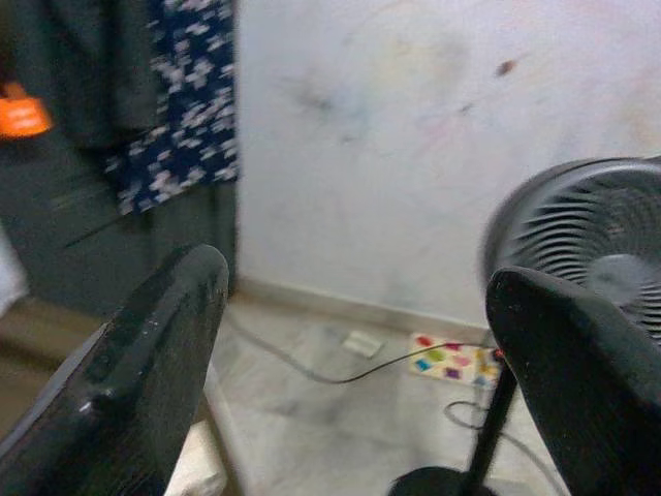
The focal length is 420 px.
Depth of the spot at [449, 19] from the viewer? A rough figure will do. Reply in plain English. The photo places the spot at [449, 19] at a depth of 101 centimetres.
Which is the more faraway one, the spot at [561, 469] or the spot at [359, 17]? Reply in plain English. Of the pair the spot at [561, 469] and the spot at [359, 17], the one farther out is the spot at [359, 17].
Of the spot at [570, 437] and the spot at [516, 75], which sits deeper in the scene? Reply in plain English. Comparing the spot at [570, 437] with the spot at [516, 75], the object at greater depth is the spot at [516, 75].
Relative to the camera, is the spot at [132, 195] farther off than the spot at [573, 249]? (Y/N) Y
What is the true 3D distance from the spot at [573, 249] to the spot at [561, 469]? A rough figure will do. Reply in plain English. The real-world distance between the spot at [573, 249] and the spot at [561, 469] is approximately 45 centimetres.
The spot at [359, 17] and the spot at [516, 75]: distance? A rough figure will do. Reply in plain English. Straight-line distance, the spot at [359, 17] to the spot at [516, 75]: 42 centimetres.
